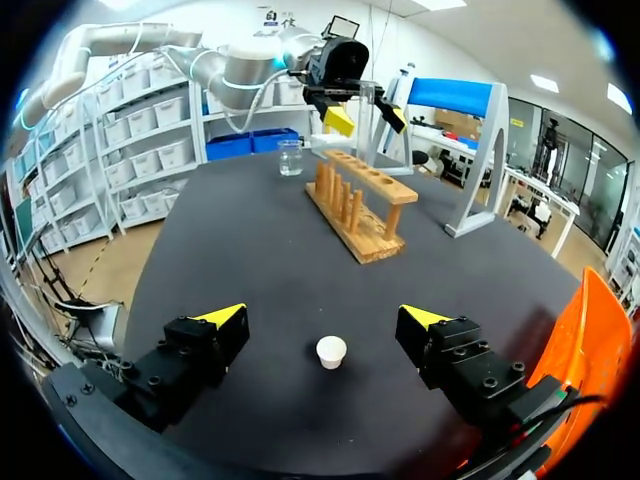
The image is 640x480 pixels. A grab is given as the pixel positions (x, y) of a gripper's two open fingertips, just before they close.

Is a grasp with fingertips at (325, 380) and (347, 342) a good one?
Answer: Yes

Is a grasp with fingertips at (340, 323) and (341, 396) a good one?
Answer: Yes

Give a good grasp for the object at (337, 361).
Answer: [[303, 355], [357, 359]]

